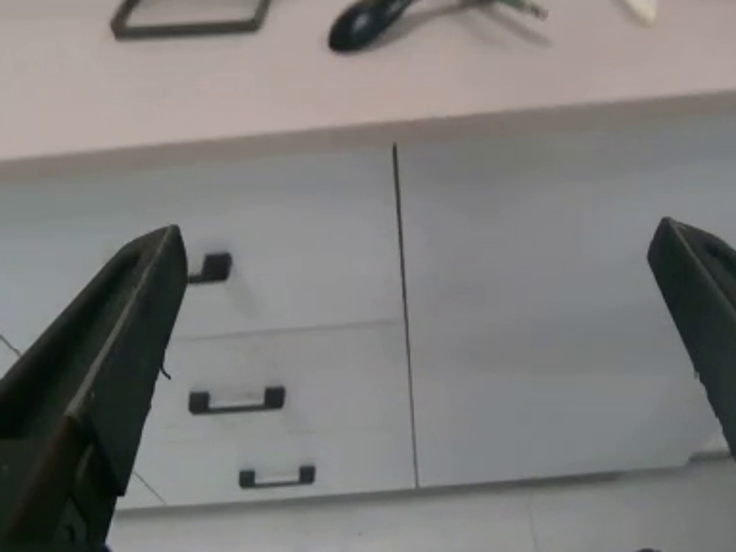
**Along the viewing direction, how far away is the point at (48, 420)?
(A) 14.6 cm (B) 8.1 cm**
B

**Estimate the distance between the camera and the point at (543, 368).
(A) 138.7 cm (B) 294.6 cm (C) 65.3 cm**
C

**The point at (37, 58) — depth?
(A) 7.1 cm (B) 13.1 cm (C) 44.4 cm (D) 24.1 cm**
C

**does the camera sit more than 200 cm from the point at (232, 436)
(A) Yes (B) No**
B

